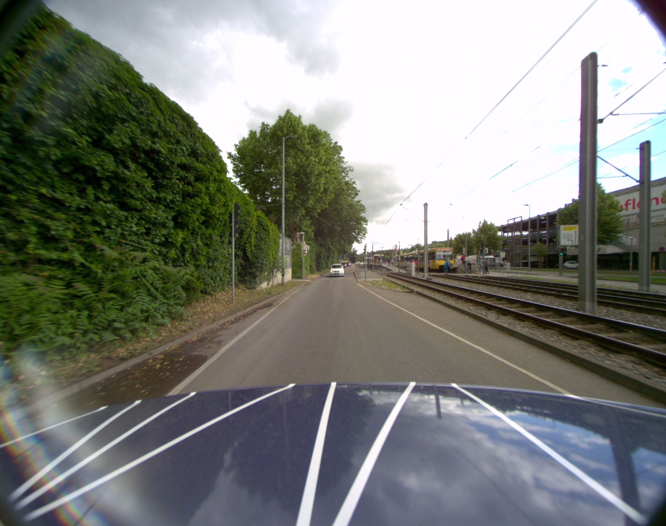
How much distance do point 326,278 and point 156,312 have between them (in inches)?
841

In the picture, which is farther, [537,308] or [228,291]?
[228,291]

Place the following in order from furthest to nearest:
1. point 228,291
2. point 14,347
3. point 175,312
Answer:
point 228,291 → point 175,312 → point 14,347

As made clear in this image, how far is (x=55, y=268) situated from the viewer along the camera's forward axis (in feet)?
11.3

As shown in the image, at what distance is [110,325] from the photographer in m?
3.85

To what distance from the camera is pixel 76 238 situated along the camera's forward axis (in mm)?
3693

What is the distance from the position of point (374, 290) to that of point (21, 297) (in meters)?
12.6

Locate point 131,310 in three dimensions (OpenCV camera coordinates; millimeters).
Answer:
(-3898, 869, 4487)

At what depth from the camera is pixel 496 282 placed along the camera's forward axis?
16491mm

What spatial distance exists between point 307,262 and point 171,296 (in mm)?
19672

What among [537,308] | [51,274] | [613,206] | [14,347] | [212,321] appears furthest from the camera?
[613,206]

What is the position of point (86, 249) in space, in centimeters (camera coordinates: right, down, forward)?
(-401, -26, 378)

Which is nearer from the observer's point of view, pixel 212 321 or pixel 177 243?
pixel 177 243

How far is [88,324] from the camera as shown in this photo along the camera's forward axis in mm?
3627

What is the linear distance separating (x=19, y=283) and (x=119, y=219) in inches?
64.4

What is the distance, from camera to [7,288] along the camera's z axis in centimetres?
309

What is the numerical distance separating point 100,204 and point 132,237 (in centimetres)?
70

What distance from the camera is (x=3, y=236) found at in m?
3.03

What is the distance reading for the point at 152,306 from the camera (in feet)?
16.5

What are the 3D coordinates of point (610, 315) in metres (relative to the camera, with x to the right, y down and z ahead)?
(8.08, 1.45, 6.83)

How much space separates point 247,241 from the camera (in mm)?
10941

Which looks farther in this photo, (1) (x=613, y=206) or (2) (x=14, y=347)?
(1) (x=613, y=206)

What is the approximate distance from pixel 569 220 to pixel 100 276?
1714 inches
